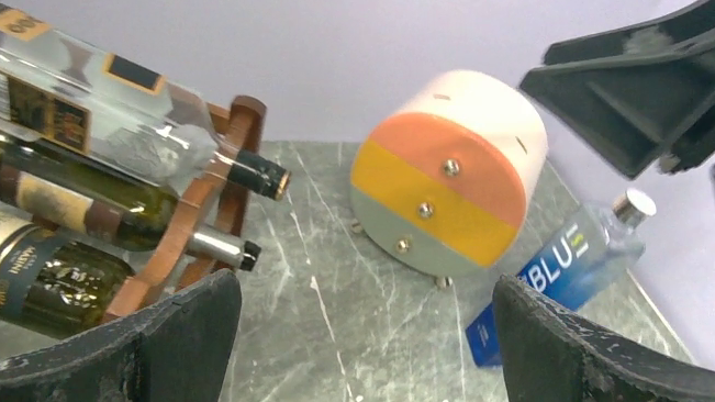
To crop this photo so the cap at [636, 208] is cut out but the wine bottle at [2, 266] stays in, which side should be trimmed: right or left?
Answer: right
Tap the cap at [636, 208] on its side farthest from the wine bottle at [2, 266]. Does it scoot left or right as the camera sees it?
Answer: left
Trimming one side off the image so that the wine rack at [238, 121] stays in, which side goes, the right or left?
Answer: right
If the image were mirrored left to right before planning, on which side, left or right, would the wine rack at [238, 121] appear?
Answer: right
